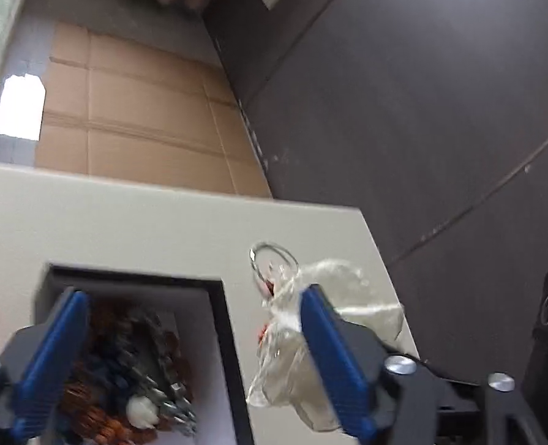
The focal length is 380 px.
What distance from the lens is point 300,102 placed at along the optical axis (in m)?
1.105

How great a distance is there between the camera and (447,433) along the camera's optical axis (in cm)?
7.4

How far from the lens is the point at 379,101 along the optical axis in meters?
0.895

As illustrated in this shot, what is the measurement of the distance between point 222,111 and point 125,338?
3.767 feet

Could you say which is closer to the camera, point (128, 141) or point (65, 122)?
point (65, 122)

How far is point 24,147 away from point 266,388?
0.808 meters

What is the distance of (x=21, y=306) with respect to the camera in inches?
7.25

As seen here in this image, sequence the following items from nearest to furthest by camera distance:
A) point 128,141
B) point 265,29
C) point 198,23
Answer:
point 128,141 → point 265,29 → point 198,23

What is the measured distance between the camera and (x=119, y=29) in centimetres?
115.9

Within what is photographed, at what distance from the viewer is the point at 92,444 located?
0.542ft

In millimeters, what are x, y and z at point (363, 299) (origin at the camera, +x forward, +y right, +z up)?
(161, 40, -34)

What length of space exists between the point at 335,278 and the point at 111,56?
1184mm

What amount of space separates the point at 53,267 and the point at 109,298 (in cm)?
4.3

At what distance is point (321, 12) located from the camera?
1046mm

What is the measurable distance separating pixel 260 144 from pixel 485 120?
0.742 metres

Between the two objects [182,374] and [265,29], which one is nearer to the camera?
[182,374]

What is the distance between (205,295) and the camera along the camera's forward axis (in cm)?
22.0

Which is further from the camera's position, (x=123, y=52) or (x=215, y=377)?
(x=123, y=52)

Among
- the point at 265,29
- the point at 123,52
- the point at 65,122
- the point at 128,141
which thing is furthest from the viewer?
the point at 265,29

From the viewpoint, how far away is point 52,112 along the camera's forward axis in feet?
2.624

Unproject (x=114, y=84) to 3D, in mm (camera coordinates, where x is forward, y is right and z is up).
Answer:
(996, -463, 413)

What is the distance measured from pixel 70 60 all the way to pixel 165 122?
35.5 cm

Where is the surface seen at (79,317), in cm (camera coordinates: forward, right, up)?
(9.8, -5.6, -2.9)
